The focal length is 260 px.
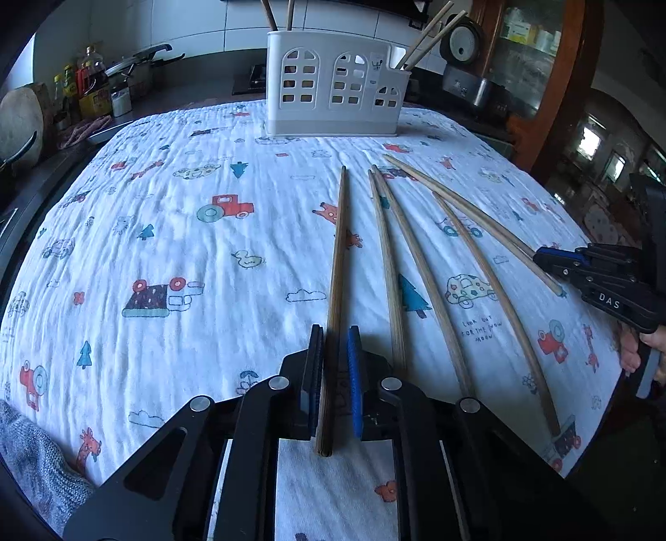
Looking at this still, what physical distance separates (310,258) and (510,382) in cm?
15.0

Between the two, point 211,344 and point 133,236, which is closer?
point 211,344

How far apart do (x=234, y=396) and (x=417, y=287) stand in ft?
0.404

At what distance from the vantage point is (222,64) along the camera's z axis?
0.721m

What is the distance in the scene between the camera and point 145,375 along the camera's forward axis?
9.6 centimetres

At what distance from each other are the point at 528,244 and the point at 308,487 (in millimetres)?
280

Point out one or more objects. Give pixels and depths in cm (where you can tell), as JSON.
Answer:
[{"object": "white utensil holder", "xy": [333, 83], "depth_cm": 25.5}, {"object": "cartoon-print cloth", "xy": [167, 233], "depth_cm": 16.0}, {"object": "grey sleeve", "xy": [29, 458]}]

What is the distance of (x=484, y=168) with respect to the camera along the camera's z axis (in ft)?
1.074

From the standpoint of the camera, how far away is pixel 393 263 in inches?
6.49

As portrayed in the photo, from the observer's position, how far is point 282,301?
139 mm

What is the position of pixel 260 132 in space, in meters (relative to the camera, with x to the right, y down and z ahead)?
(-0.100, -0.182, 0.298)

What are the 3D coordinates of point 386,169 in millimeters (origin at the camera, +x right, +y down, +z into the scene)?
(53, -105, 255)

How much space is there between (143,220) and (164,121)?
0.332 meters

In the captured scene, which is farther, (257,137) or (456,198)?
(257,137)

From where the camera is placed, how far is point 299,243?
0.170 metres

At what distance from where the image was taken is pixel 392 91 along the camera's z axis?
0.936 feet

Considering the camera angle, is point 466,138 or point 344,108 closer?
point 344,108

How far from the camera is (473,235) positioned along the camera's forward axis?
205 millimetres
